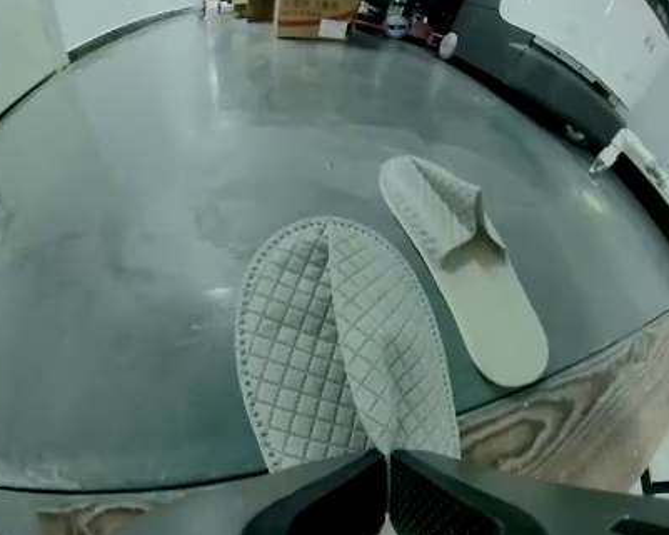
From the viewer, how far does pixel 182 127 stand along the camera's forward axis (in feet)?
1.086

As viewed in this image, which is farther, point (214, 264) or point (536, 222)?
point (536, 222)

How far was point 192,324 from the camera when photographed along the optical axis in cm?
17.1

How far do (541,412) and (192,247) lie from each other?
331 millimetres

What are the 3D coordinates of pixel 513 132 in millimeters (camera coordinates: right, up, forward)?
(409, 354, 506)

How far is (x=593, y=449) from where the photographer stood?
12.0 centimetres

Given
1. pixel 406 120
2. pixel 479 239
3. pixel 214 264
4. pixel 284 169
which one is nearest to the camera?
pixel 214 264

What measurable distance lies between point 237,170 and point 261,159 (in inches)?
1.23

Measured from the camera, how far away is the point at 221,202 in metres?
0.241

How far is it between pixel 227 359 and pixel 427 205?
221 millimetres

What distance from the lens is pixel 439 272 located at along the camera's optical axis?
0.691 ft

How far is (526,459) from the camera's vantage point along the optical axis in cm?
12.2

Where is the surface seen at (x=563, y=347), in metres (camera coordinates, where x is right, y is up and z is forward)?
(0.232, -0.071, 0.183)

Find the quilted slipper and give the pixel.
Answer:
(336,340)

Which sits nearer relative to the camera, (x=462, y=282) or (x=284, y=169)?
(x=462, y=282)

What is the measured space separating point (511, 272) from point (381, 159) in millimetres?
204

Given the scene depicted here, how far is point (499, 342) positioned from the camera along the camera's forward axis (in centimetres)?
17.7

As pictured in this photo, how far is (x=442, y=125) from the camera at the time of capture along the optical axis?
41.9 cm
